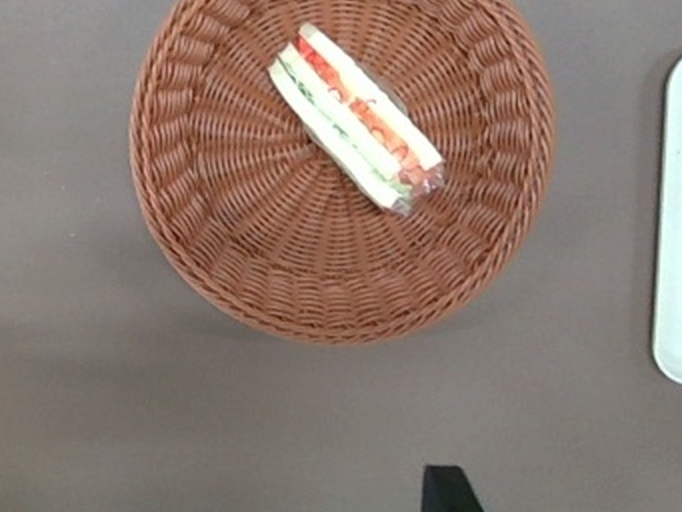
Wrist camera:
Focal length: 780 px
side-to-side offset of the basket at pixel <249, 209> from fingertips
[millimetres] 8 mm to the right
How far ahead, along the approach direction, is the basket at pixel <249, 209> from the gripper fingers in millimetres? approx. 437 mm
